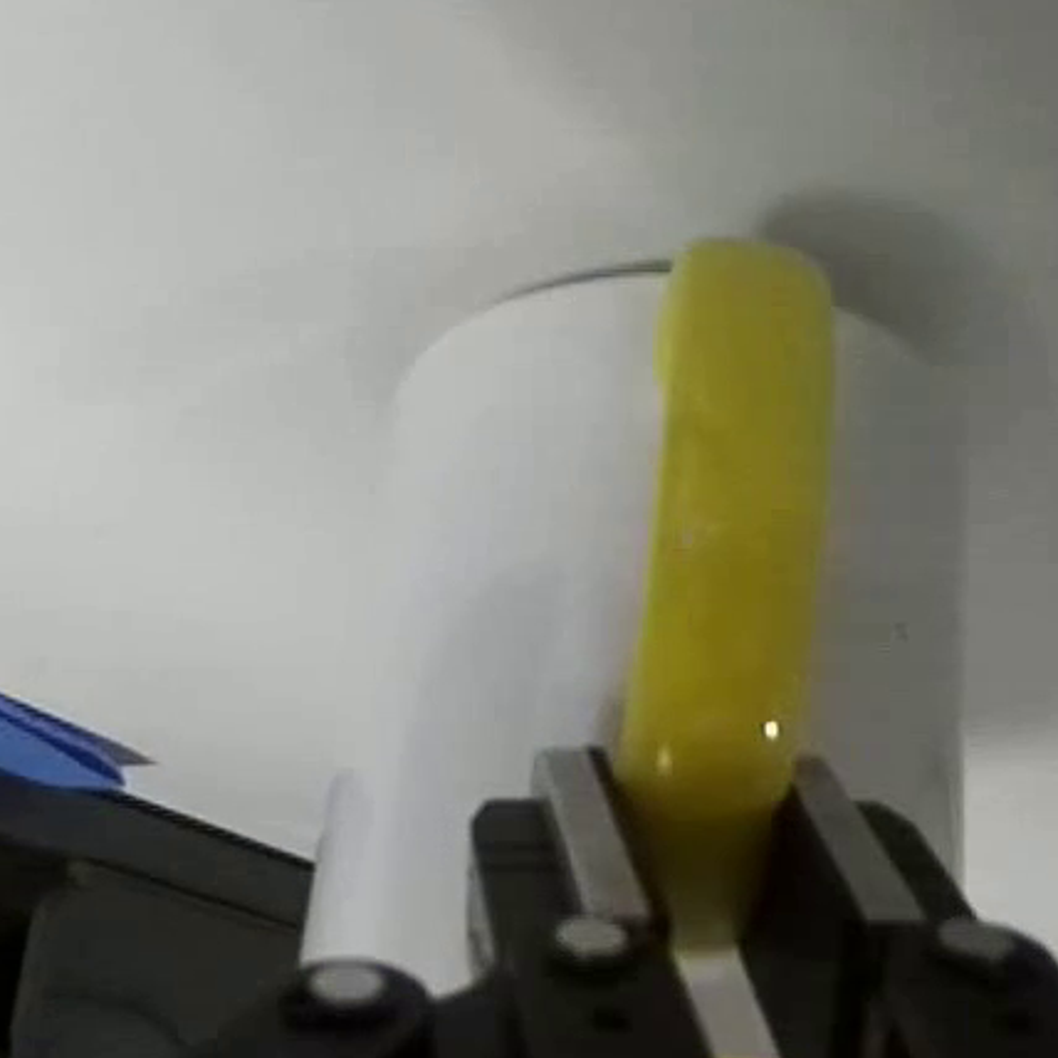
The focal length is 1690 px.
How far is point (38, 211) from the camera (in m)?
0.22
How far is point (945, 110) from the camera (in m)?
0.19
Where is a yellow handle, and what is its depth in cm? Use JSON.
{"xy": [735, 493], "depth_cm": 16.0}
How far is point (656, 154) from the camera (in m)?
0.20
